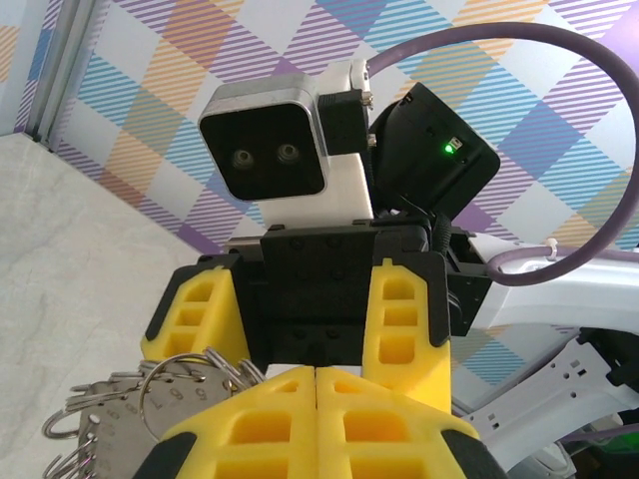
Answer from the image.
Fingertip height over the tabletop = 14.0 in.
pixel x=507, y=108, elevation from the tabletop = 18.8 in.
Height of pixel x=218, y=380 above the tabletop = 12.6 in.
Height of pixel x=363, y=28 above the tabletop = 17.2 in.
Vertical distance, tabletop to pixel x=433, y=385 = 14.4 in.
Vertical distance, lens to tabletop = 16.5 in.
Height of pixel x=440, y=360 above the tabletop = 14.6 in.
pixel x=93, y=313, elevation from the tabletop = 0.0 in.
